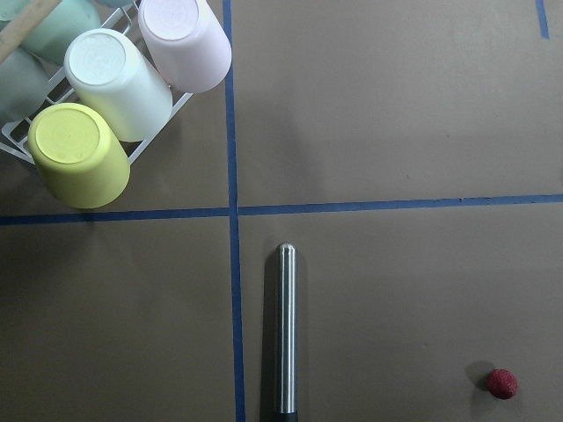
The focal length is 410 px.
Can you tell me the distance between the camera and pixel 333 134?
482 mm

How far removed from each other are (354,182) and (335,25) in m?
0.197

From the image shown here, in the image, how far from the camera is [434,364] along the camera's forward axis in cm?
45.0

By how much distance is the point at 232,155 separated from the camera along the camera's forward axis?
18.56 inches

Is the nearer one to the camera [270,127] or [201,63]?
[201,63]

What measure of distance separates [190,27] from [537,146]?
423mm

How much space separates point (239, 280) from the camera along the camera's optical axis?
0.451 meters

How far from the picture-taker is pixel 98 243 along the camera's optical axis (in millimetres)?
448

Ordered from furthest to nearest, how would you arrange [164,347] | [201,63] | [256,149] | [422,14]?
[422,14]
[256,149]
[164,347]
[201,63]

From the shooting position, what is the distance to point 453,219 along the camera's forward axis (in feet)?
1.558

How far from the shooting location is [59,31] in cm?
35.4

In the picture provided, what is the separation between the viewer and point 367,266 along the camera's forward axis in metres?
0.462

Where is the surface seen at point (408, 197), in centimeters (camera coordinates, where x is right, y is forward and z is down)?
(14.7, 47.6, -1.9)

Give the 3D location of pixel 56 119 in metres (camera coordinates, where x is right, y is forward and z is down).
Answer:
(-0.168, 0.305, -0.071)

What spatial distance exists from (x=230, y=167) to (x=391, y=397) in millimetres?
310

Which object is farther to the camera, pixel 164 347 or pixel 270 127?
pixel 270 127

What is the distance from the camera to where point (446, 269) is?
46.6cm

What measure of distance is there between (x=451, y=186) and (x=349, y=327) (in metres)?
0.203

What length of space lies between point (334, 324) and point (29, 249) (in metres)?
0.343

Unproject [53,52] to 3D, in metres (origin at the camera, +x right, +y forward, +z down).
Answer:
(-0.206, 0.368, -0.146)

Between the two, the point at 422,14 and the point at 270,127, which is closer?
the point at 270,127

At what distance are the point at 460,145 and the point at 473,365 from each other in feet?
0.827

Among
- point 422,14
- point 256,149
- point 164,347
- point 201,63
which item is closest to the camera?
point 201,63
